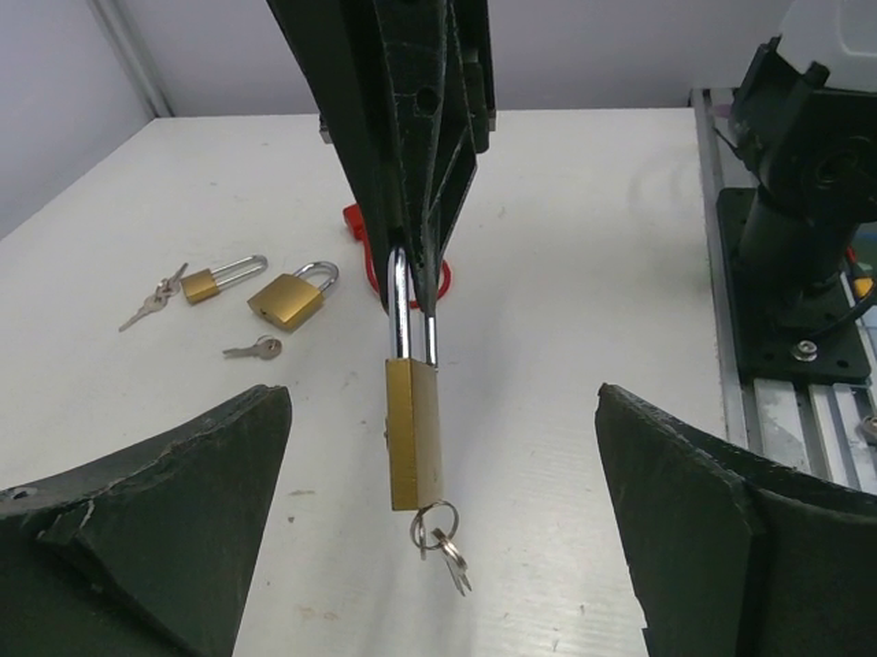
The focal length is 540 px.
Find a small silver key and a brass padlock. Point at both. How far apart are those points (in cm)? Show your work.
Small silver key: at (266, 348), depth ~ 39.8 cm
Brass padlock: at (206, 284), depth ~ 44.8 cm
Offset across the image ~ 8.5 cm
Depth offset = 44.8 - 39.8 = 5.0 cm
Total distance = sqrt(offset across the image**2 + depth offset**2) = sqrt(8.5**2 + 5.0**2) = 9.9 cm
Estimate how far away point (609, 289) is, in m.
0.395
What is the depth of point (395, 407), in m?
0.179
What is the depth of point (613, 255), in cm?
41.8
